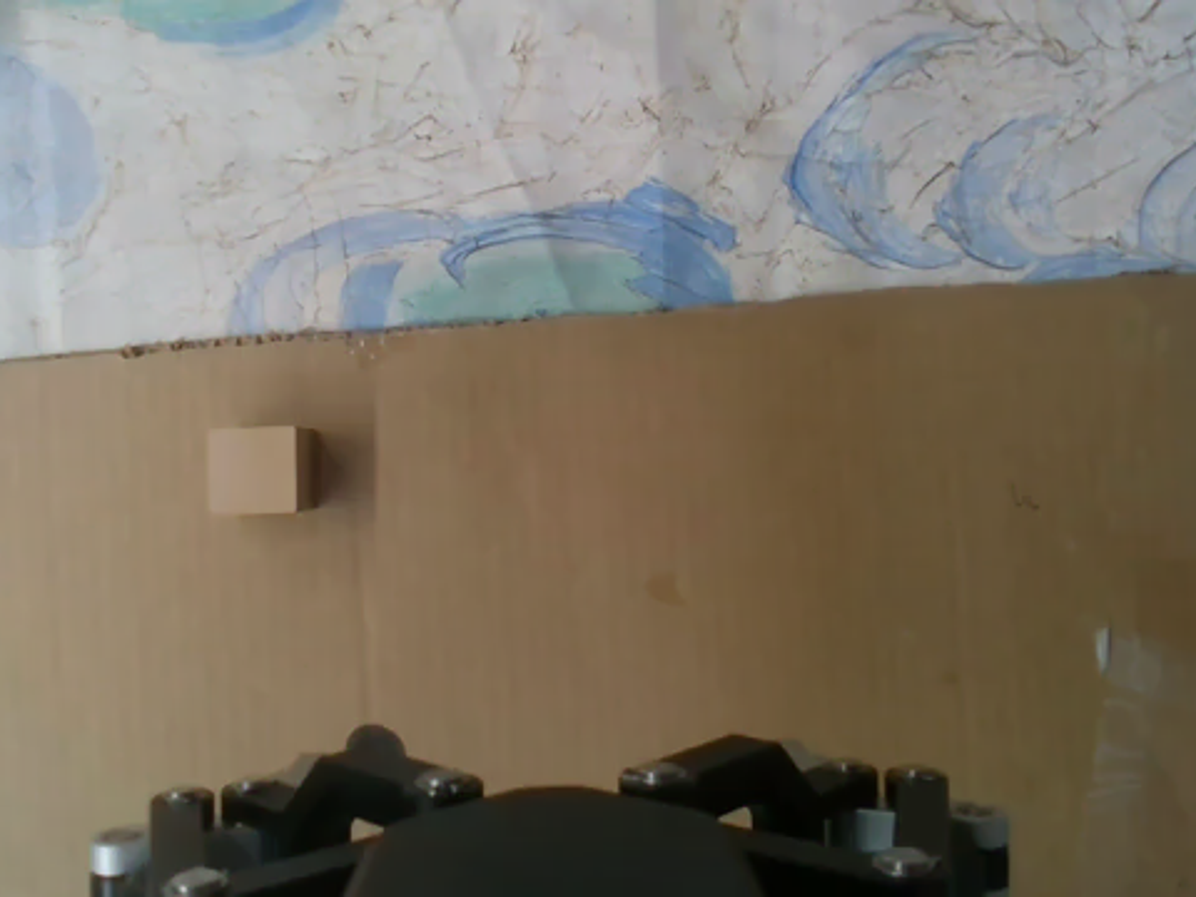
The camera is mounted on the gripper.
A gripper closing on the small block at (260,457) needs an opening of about 4 centimetres.
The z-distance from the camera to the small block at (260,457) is 40 centimetres.
